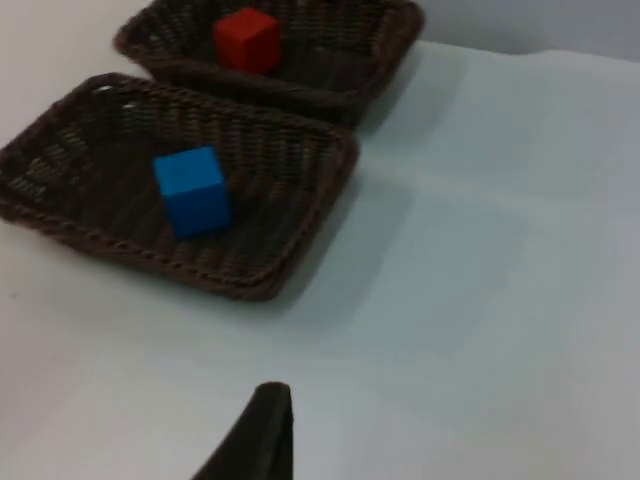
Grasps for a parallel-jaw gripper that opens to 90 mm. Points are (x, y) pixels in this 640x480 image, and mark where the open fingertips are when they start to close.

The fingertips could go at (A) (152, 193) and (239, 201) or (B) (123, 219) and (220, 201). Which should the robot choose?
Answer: A

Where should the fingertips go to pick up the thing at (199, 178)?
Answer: [[154, 208], [237, 186]]

